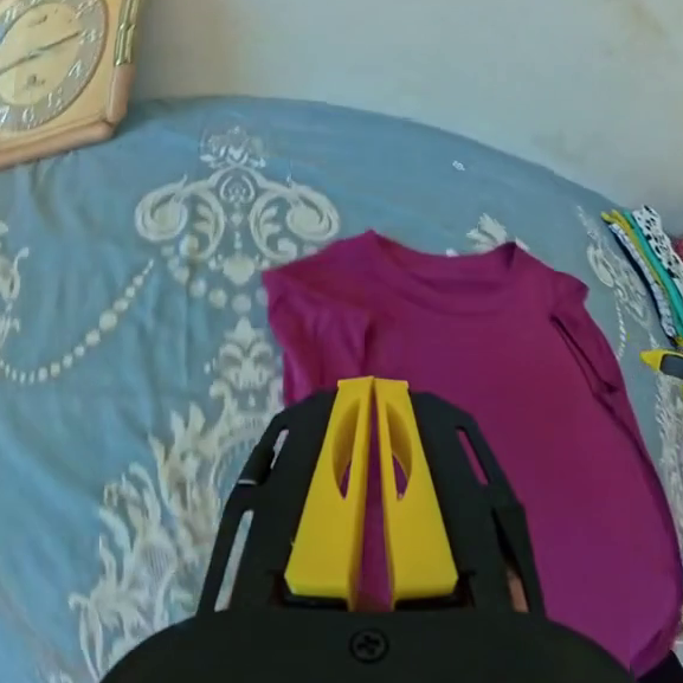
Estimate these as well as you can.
<question>distance from camera to the surface at <118, 433> (metres)? A rough figure will do. Tell me briefly.</question>
<answer>Somewhere near 0.26 metres.</answer>
<question>What distance is the surface at <191, 470> from the camera at (metres)? A rough figure will do. Tell me briefly.</question>
<answer>It's 0.26 metres away.</answer>
<question>More than 0.5 metres between the camera and the surface at <101, 255>?</question>
<answer>No.</answer>
